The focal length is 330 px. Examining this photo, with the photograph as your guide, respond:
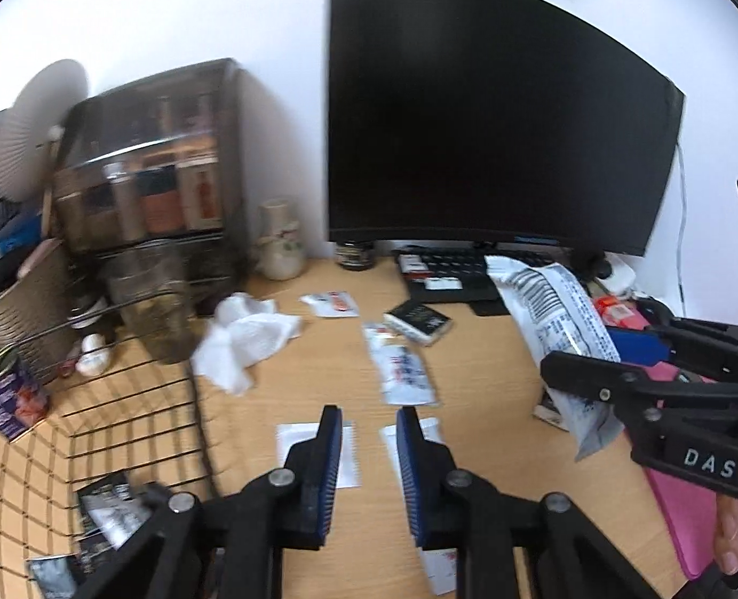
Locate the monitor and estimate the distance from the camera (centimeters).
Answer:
(501, 127), 30.0 centimeters

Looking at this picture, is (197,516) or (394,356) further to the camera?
(394,356)

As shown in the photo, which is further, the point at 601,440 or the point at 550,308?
the point at 550,308

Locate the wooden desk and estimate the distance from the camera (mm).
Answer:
(487, 393), 311 mm

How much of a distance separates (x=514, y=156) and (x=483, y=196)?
62mm

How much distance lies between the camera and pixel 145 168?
27.5 cm

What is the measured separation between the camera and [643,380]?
0.297ft

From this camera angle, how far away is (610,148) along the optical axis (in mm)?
318

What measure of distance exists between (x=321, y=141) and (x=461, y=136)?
21.3cm

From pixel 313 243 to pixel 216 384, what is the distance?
285mm

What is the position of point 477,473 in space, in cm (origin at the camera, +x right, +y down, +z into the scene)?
(9.3, 14.4, 23.6)

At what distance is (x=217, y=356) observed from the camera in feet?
1.00

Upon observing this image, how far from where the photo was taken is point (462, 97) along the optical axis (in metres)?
0.28

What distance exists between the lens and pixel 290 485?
70mm

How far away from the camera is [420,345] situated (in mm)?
367

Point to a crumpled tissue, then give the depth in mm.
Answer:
(246, 340), 325 mm

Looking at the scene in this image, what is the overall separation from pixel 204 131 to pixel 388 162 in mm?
196

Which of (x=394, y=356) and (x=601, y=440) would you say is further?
(x=394, y=356)

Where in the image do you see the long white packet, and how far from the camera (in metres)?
(436,568), 0.169 metres

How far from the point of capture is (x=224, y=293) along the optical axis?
379 mm

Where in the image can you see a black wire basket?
(102, 447)

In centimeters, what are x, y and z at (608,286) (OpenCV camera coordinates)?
(44.2, -3.5, 48.9)
